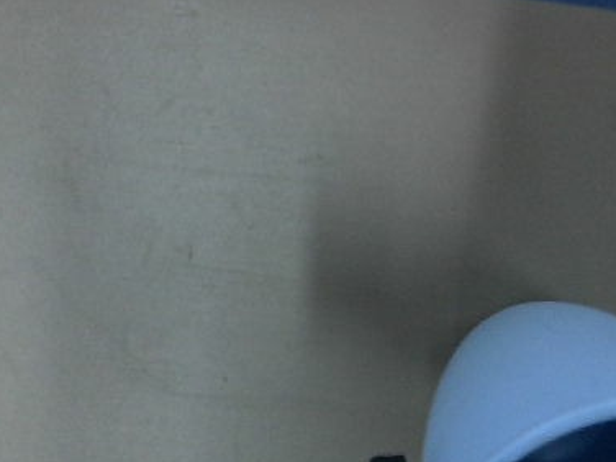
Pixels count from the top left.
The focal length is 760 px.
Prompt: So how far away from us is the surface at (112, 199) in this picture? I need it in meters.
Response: 0.220

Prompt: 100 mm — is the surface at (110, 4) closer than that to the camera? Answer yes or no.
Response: No

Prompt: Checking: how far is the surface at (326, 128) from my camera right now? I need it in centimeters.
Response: 21.2

